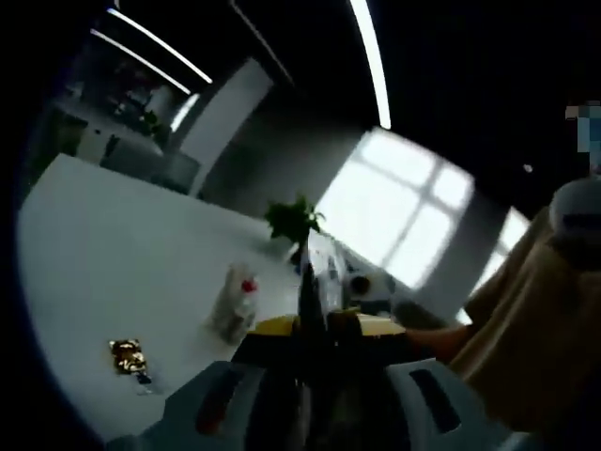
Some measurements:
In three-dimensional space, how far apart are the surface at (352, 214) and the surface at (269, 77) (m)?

2.40 m.

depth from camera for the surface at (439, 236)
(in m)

2.12 m.

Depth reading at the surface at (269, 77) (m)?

2.26 m.

